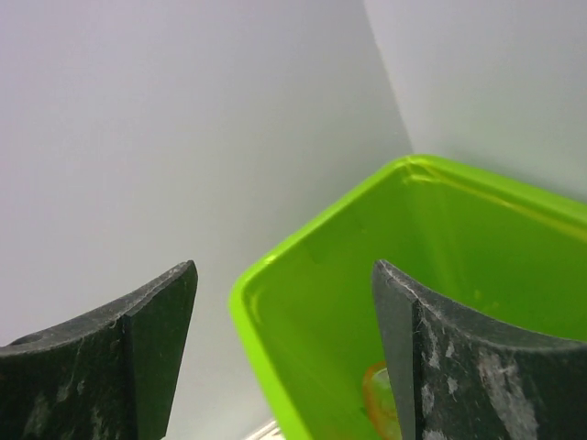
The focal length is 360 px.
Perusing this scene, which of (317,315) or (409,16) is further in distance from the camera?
(317,315)

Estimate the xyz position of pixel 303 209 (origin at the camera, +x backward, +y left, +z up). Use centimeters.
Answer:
(-51.1, -1.0, 1.9)

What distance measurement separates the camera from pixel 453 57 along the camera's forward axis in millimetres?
343

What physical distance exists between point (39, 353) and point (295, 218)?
456 mm

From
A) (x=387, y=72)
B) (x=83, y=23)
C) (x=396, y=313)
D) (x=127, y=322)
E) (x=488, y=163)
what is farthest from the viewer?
(x=387, y=72)

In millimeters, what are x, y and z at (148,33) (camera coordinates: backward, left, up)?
(-357, 149, 190)

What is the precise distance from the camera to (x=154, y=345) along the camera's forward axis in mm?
106

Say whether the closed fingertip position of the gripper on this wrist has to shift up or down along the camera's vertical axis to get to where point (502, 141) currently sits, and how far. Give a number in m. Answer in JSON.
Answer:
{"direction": "up", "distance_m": 0.100}

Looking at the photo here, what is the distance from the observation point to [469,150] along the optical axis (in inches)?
16.04

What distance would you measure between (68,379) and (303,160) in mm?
430

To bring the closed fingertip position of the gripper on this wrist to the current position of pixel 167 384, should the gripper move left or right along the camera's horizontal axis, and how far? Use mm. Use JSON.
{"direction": "left", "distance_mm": 36}

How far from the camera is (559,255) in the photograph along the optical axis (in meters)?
0.32

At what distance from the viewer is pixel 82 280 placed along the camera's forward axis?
1.451ft

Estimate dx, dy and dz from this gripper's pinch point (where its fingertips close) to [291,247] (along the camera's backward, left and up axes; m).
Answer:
(-0.279, 0.000, -0.011)

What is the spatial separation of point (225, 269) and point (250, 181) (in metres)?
0.13

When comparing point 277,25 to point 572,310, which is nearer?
point 572,310

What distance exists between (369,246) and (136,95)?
12.83 inches

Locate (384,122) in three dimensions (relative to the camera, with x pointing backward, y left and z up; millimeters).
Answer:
(-496, -122, 139)

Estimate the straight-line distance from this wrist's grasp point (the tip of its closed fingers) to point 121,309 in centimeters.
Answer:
6.8

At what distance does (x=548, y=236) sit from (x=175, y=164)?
0.39 m

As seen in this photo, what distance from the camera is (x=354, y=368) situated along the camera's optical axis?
1.747 ft

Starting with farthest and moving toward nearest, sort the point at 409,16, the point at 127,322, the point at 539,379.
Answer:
the point at 409,16, the point at 127,322, the point at 539,379

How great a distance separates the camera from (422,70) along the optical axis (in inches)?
15.64

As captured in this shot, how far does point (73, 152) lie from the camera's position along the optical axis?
37.9 cm

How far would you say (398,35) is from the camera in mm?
397

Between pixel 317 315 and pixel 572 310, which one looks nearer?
pixel 572 310

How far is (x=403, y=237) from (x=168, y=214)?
30.9 cm
